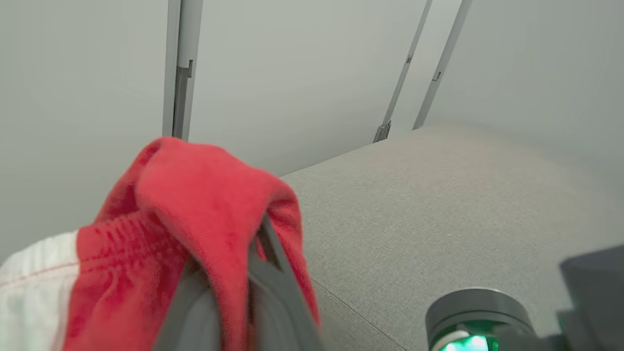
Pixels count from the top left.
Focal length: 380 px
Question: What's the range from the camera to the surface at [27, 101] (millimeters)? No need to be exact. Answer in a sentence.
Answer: The distance from the camera to the surface at [27, 101] is 455 mm.

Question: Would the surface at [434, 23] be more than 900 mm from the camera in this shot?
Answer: Yes.

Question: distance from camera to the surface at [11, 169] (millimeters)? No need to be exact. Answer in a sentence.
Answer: The z-distance from the camera to the surface at [11, 169] is 469 mm.

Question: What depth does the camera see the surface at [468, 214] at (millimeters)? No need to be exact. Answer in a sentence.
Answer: The surface at [468, 214] lies at roughly 646 mm from the camera.

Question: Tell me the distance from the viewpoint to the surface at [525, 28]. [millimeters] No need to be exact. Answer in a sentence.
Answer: The scene depth at the surface at [525, 28] is 1329 mm.

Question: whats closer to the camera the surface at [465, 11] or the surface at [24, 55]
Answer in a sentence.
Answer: In the comparison between the surface at [465, 11] and the surface at [24, 55], the closer to the camera is the surface at [24, 55].

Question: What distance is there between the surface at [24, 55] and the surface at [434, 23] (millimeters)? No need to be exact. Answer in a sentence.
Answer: A straight line from the surface at [24, 55] to the surface at [434, 23] would be 1395 mm long.

